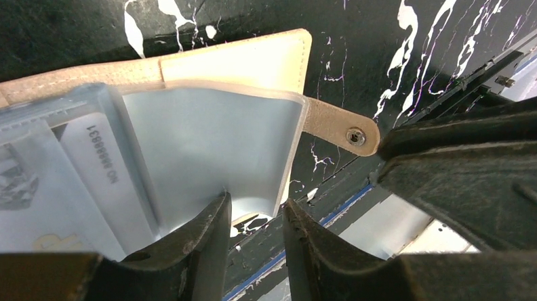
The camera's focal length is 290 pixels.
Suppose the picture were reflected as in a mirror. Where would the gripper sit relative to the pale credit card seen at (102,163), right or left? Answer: Left
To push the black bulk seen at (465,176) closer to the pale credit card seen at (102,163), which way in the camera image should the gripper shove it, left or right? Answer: Left
